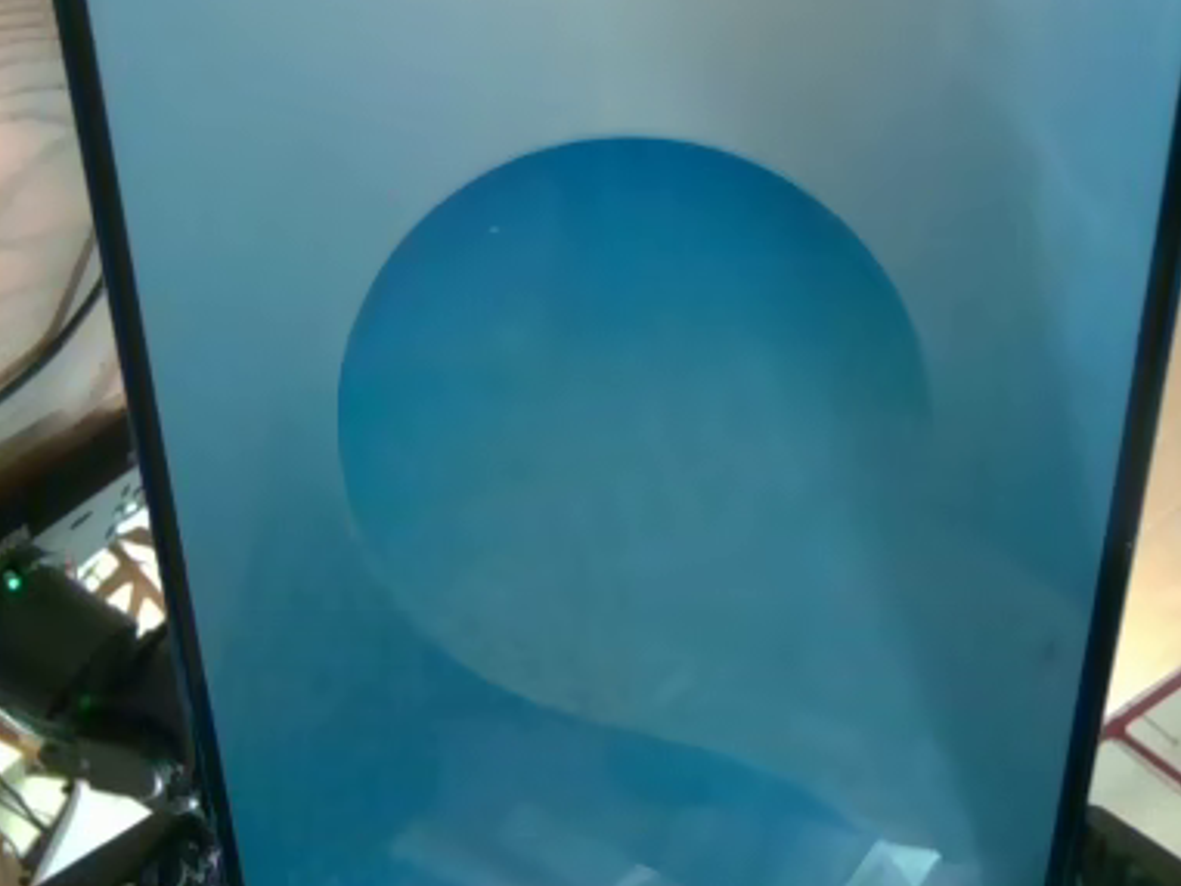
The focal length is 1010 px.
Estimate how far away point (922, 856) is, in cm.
8.8
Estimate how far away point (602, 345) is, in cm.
7.6
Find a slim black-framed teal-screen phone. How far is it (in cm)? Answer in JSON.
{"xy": [646, 246], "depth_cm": 7.3}
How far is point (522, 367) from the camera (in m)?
0.076
